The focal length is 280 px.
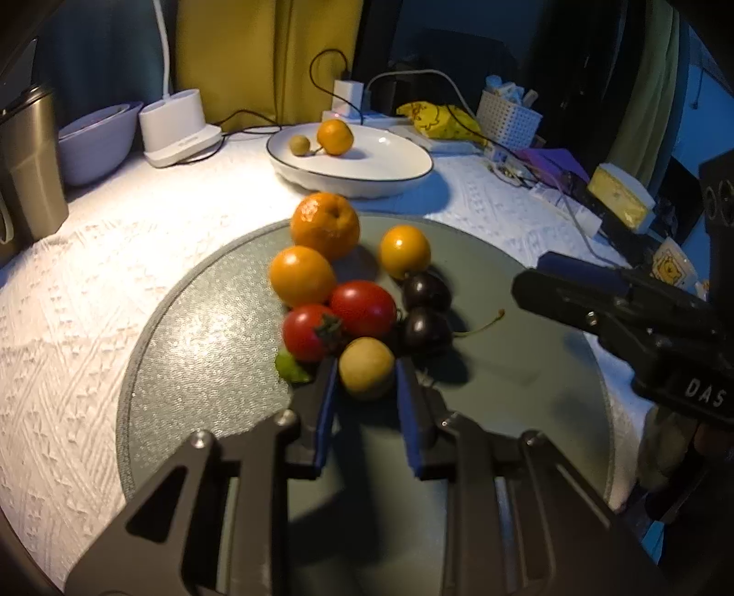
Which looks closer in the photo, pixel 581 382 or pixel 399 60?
pixel 581 382

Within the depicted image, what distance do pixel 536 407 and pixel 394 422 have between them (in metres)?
0.089

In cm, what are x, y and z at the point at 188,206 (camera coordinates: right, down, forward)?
(-15.5, -7.9, 20.3)

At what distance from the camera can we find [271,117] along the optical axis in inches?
14.29

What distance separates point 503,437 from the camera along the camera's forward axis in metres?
0.072

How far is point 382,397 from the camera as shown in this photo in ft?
0.423

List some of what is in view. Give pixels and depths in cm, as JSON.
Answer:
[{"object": "small tan fruit", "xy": [365, 374], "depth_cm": 11.1}, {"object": "round grey mat", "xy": [192, 348], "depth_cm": 12.5}]

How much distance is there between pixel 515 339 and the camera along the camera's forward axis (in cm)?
16.5

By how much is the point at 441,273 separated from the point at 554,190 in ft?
1.022

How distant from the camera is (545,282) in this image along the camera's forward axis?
0.099 m

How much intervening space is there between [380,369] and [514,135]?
1.710ft

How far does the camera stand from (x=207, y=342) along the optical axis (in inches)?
5.08

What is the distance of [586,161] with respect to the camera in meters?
0.688

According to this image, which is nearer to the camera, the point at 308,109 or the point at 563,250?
the point at 563,250

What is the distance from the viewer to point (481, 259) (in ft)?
0.699

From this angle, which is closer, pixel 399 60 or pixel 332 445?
pixel 332 445

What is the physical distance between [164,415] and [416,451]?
0.371 feet

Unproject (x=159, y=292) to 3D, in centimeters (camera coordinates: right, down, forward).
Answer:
(-13.0, -0.3, 14.3)
